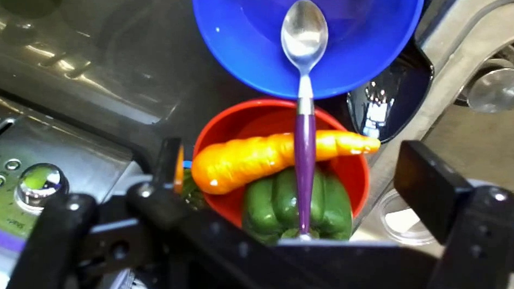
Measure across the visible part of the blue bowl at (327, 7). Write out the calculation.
Actual span ≈ 14.0 cm
Endpoints: (193, 7), (421, 7)
Apparent span = 421 − 193 = 228 px
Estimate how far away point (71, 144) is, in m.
0.356
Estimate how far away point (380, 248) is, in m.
0.096
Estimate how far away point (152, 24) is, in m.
0.330
